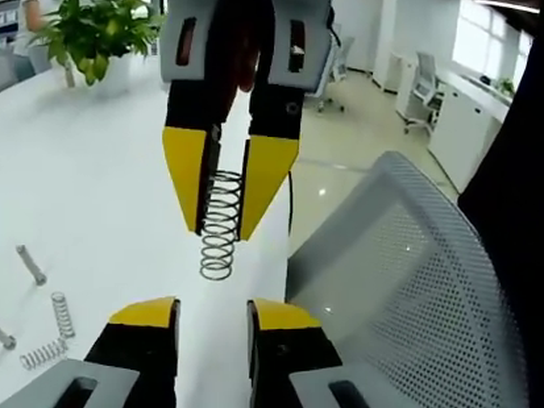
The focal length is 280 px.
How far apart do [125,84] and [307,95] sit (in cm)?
80.5

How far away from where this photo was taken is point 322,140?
242.6 cm

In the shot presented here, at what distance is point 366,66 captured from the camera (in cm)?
467.2

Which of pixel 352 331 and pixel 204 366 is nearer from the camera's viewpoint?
pixel 204 366

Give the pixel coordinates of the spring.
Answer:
(221, 227)

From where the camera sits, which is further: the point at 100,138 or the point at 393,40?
the point at 393,40

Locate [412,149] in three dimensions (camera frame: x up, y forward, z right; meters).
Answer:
(0.503, 2.548, 1.462)

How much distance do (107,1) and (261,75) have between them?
725 millimetres

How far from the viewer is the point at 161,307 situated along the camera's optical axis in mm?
92

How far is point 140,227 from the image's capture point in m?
0.326

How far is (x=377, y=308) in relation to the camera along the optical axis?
241 mm

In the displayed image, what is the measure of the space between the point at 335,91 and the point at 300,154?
210.1 cm

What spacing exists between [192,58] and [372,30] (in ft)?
17.983

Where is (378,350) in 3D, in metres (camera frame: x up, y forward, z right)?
(-0.139, 0.224, 0.106)

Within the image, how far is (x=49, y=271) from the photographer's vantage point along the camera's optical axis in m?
0.239

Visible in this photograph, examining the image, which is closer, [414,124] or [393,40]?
[414,124]

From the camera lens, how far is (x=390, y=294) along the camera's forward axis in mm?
234

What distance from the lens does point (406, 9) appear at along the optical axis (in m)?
3.252

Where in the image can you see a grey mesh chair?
(410, 280)
